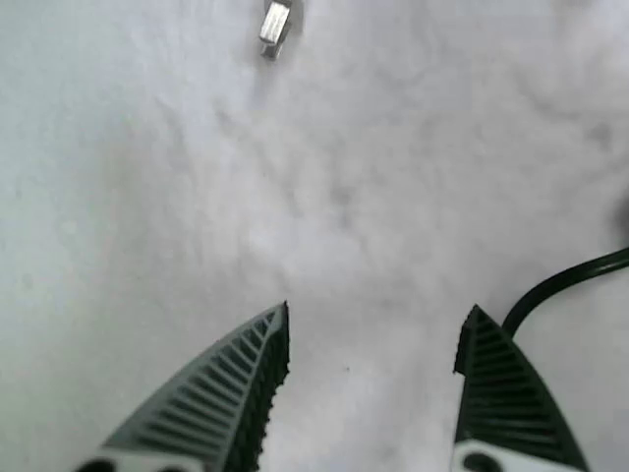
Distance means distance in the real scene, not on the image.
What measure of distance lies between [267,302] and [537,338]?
0.264 feet

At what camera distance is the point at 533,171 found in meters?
0.126

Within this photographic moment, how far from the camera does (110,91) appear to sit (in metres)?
0.158

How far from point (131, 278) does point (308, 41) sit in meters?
0.100

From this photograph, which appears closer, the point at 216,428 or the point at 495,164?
the point at 216,428

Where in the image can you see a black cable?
[567, 279]

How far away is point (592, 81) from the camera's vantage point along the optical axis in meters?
0.122

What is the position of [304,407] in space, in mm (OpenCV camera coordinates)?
(0, 57, 144)

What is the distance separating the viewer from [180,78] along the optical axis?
15.2 cm

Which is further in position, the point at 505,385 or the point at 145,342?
the point at 145,342

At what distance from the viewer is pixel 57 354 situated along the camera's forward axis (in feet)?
0.546

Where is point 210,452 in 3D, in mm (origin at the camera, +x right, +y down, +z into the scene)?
(-17, 40, 80)

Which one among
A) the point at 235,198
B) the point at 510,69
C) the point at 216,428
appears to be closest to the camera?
the point at 216,428

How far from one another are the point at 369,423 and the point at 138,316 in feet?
0.282

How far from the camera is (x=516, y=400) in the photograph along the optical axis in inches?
3.48

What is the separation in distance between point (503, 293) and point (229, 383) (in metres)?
0.082

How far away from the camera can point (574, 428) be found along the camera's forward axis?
126 millimetres

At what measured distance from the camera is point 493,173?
0.128 metres
